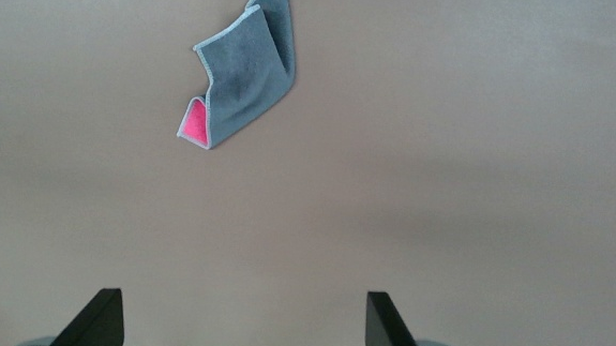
The grey cloth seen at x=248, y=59 sits 55cm from the camera.
Aligning the TCP with the grey cloth requires a shift to the left.
Viewed through the wrist-mounted camera, the grey cloth is displaced vertically from the gripper's boresight by 13cm up.
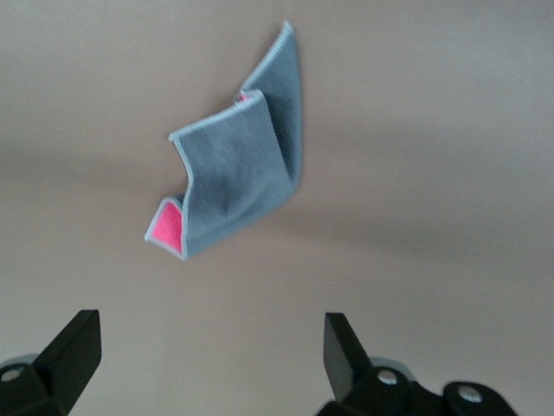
The grey cloth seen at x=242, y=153 sits 37cm from the camera.
Aligning the TCP with the grey cloth requires a shift to the right.
Viewed through the wrist-mounted camera, the grey cloth is displaced vertically from the gripper's boresight by 6cm up.
